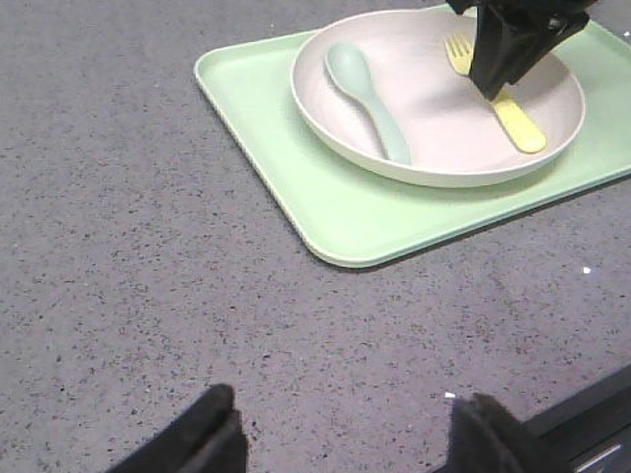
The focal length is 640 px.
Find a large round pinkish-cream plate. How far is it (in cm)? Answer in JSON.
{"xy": [460, 147], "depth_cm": 47.9}
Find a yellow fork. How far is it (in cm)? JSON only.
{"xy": [525, 134], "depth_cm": 49.1}
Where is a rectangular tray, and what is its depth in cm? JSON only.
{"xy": [355, 217], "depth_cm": 42.6}
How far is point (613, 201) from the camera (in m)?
0.458
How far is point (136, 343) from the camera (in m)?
0.352
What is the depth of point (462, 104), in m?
0.517
